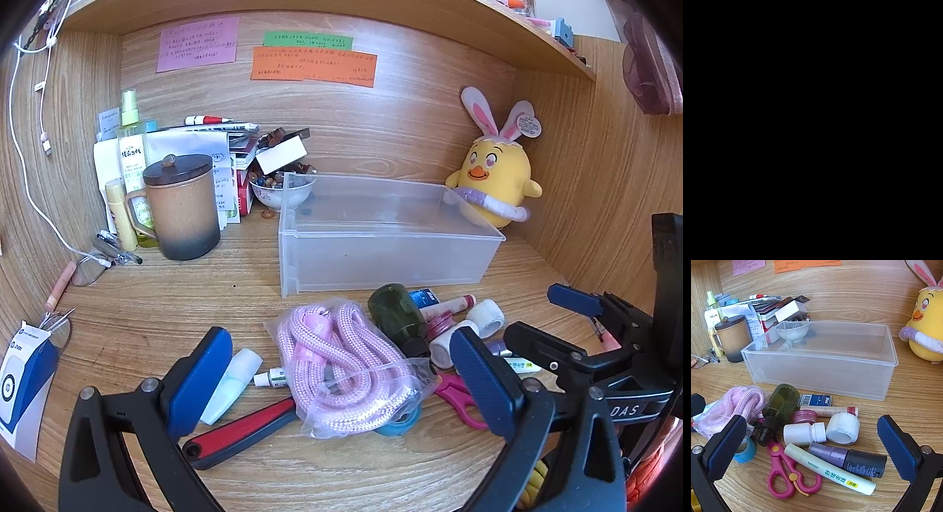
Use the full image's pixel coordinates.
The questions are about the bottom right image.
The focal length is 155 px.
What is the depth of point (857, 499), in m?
0.116
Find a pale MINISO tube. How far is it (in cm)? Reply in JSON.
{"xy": [829, 470], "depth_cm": 13.4}
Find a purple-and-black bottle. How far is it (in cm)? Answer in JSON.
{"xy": [849, 459], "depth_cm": 13.8}
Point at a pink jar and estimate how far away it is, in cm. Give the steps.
Location: (804, 416)
Edge pixels: (792, 416), (817, 417)
Span in the image = sqrt((817 - 792)^2 + (417 - 416)^2) = 25 px
True span ≈ 3.3 cm
Depth = focal length * true span / span in the image = 155 * 3.3 / 25 = 20.5 cm
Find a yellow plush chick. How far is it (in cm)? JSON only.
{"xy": [934, 325], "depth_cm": 22.0}
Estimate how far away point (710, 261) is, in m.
0.372
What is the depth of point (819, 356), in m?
0.213
